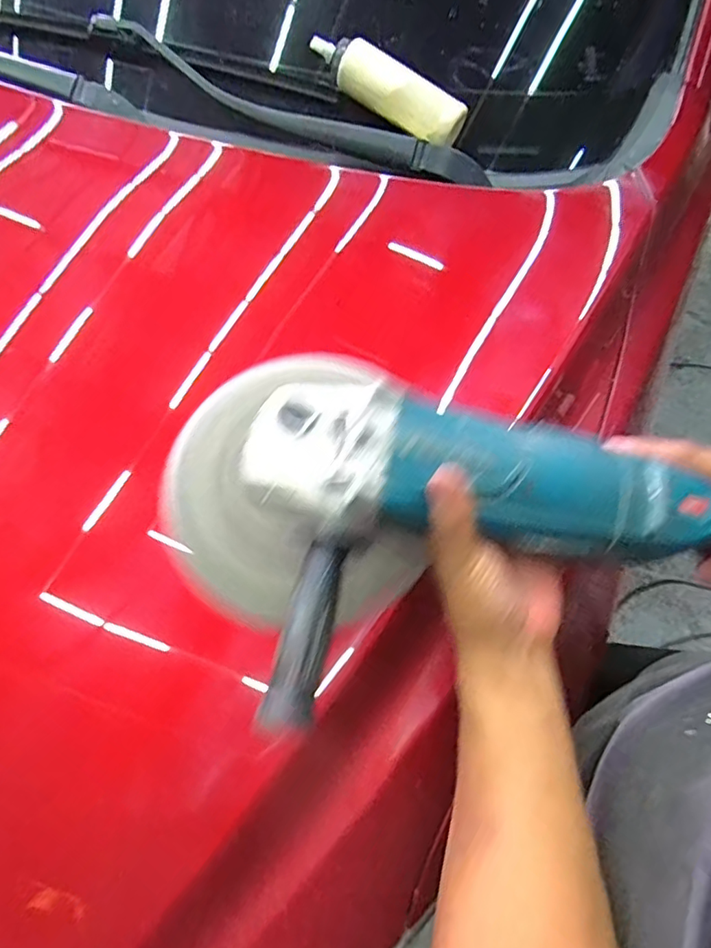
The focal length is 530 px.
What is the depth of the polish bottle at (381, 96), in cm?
61.7
